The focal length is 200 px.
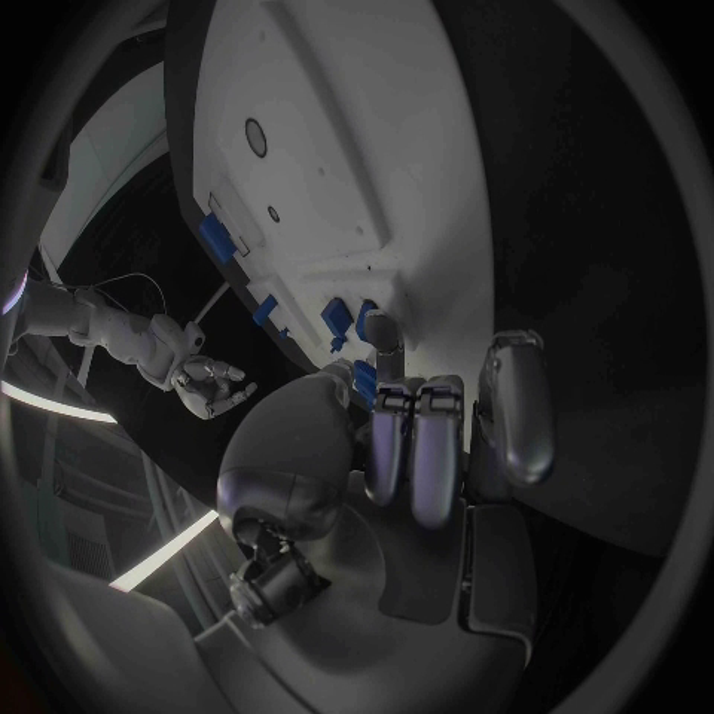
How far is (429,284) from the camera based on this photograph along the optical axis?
10.1cm

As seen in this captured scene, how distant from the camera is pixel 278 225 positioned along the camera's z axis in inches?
5.30

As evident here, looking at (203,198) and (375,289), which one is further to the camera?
(203,198)

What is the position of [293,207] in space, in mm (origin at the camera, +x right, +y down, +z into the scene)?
(-42, -77, 110)

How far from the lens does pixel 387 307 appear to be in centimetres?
12.3

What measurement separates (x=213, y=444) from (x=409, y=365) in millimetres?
1570

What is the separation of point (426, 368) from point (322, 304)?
0.10 metres

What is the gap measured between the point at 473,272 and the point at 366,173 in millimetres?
60

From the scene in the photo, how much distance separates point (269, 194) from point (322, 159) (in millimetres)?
63

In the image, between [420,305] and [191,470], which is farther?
[191,470]

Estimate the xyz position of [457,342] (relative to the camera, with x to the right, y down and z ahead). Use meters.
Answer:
(0.058, -0.008, 0.114)

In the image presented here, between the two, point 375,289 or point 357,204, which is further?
point 375,289

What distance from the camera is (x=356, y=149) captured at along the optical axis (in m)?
0.07

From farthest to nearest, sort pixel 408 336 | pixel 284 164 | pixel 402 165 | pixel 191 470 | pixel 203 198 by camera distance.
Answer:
pixel 191 470
pixel 203 198
pixel 408 336
pixel 284 164
pixel 402 165

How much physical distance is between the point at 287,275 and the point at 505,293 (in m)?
0.21

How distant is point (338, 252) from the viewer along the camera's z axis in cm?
11.5

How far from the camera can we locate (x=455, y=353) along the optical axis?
0.399 ft

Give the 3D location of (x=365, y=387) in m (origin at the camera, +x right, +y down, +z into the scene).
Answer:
(0.005, 0.026, 0.235)

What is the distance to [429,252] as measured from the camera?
0.09 metres

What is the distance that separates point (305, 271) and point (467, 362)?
15.0 cm

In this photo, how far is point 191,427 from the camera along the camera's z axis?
104.1 centimetres

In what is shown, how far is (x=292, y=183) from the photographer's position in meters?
0.10

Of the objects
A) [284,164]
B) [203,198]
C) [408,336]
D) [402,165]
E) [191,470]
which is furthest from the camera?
[191,470]
